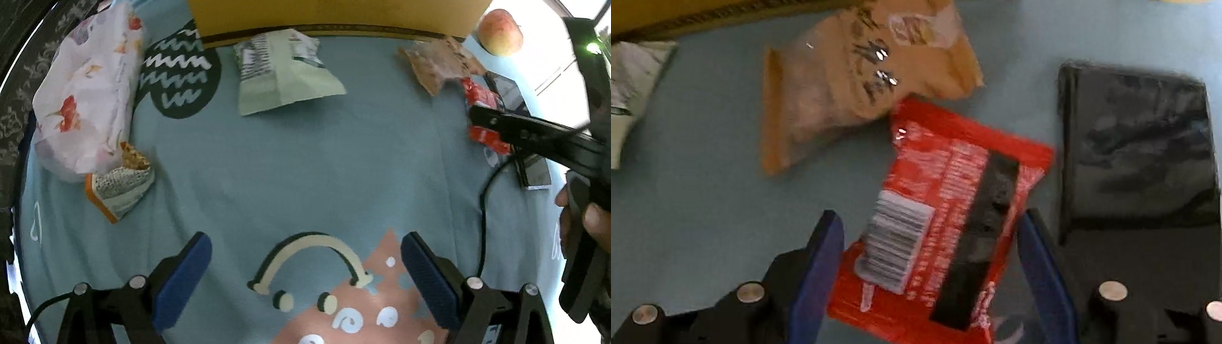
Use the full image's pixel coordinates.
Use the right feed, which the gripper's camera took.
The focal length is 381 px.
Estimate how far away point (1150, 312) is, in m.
0.063
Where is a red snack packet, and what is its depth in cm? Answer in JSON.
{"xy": [942, 237], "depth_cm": 11.7}
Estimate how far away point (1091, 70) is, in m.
0.154
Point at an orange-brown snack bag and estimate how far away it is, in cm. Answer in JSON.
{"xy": [863, 82], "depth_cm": 13.7}
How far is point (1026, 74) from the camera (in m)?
0.164
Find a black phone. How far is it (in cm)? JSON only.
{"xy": [1134, 163], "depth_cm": 13.5}
